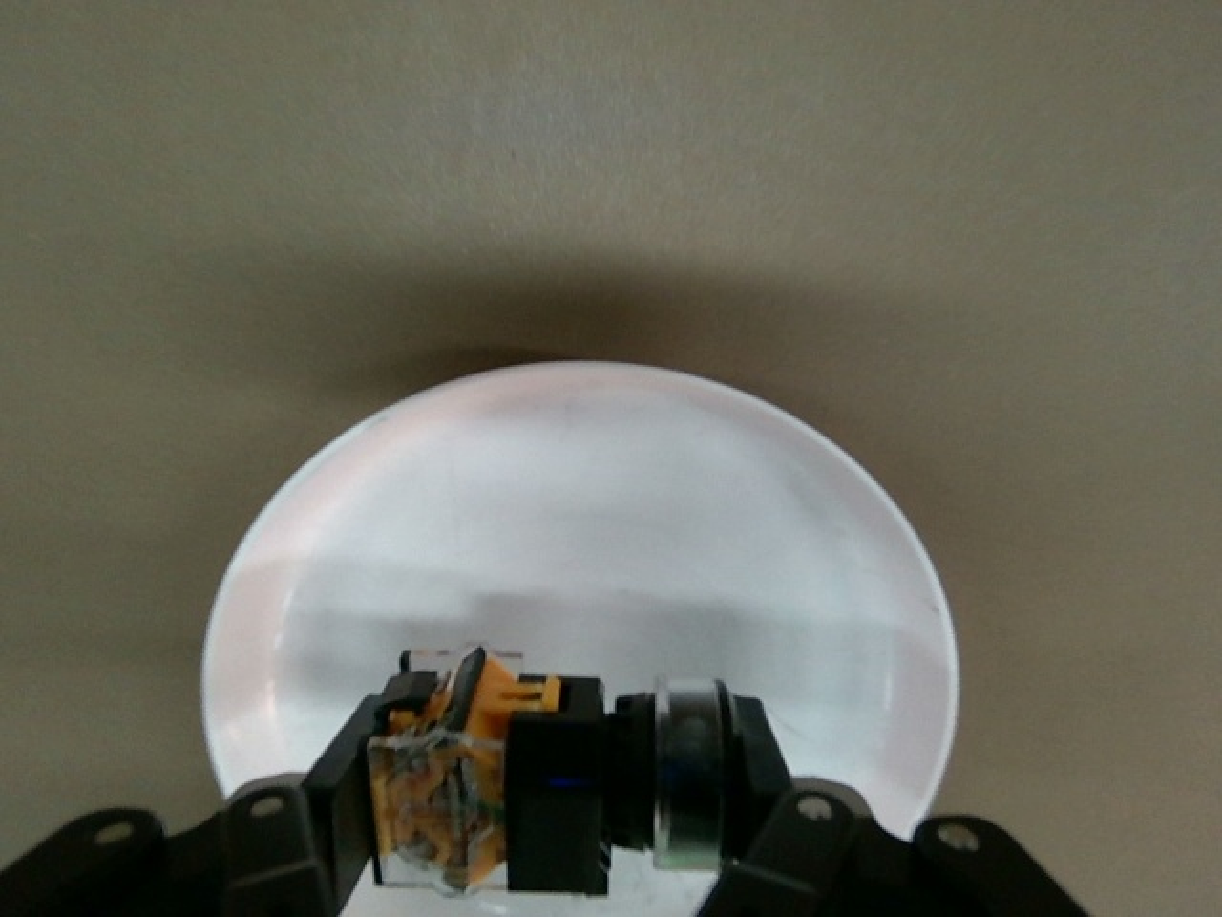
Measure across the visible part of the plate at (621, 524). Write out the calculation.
Actual span ≈ 16.5 cm
Edges: (230, 567), (948, 611)
Span in pixels = √((948 − 230)² + (611 − 567)²) = 719 px
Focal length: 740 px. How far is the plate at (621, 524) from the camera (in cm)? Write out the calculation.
Depth = focal length × actual span / span in pixels = 740 × 16.5 / 719 = 17.0 cm
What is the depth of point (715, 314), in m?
0.172
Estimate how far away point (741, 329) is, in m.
0.173
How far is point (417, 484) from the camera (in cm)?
17.9
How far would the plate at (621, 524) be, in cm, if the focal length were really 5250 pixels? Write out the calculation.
Depth = focal length × actual span / span in pixels = 5250 × 16.5 / 719 = 120.5 cm
